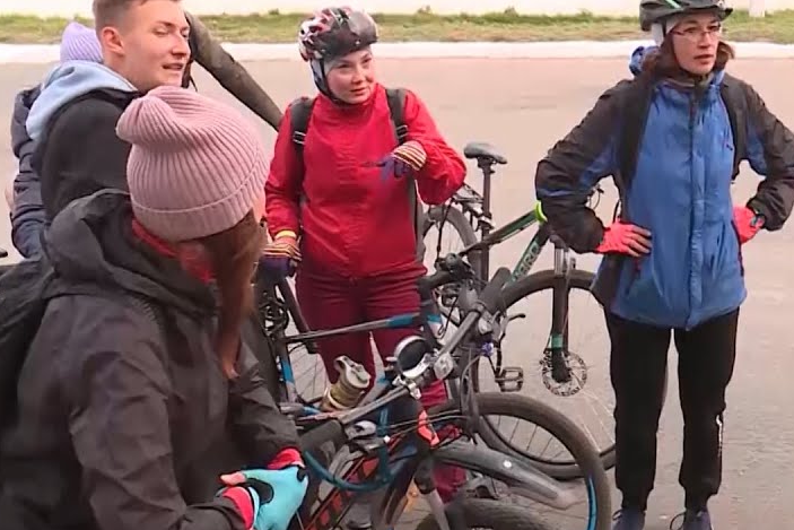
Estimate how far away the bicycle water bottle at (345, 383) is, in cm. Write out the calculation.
Edge pixels: (347, 356), (329, 412)
Physical size ≈ 14.8 cm
Size in pixels = √((347 − 329)² + (412 − 356)²) = 59 px
Focal length ≈ 1160 px
Depth = focal length × physical size / size in pixels = 1160 × 14.8 / 59 = 291.0 cm
